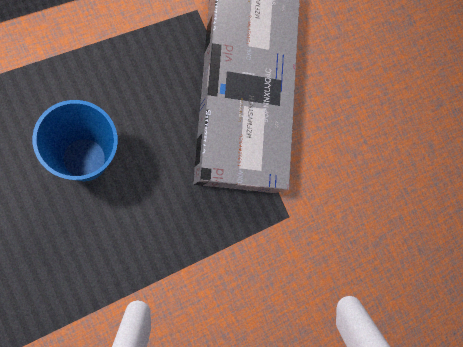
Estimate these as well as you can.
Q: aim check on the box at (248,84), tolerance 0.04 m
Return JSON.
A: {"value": false}
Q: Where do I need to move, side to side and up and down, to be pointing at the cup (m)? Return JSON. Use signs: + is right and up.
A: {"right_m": -0.153, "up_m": 0.025}
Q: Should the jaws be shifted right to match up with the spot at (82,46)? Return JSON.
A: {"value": false}
